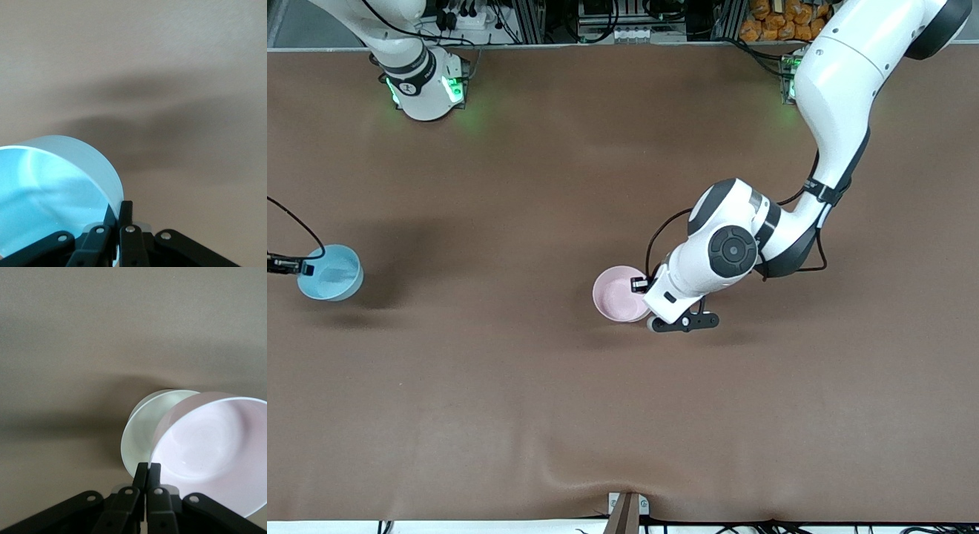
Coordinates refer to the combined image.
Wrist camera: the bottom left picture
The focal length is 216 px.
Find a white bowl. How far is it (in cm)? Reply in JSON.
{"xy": [144, 434], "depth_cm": 25.0}
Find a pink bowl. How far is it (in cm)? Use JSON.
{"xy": [227, 453], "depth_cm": 20.9}
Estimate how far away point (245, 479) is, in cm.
19.9
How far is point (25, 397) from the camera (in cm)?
21.4
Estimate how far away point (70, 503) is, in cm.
10.9
